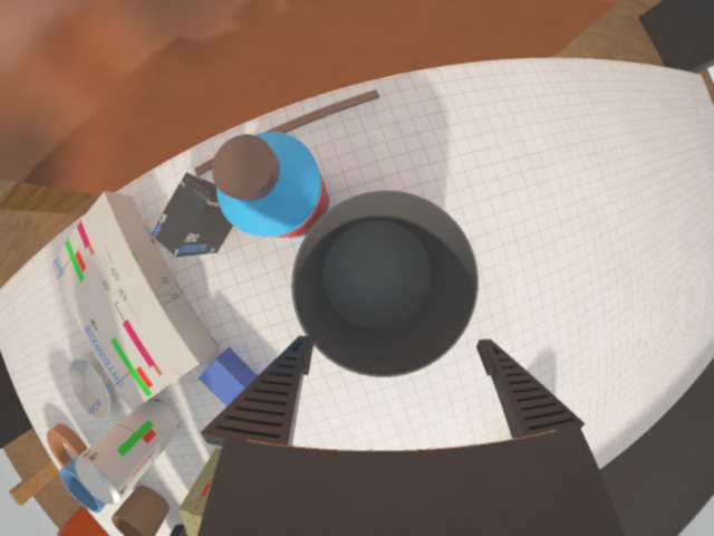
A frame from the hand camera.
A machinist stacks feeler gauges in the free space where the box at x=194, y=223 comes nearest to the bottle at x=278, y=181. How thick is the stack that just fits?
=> about 0.011 m
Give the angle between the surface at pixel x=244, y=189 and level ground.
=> about 0°
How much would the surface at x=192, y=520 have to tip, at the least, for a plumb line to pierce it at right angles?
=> about 1°
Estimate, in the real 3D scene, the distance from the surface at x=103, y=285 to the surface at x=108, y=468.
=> about 0.164 m
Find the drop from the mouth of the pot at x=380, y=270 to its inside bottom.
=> about 0.071 m
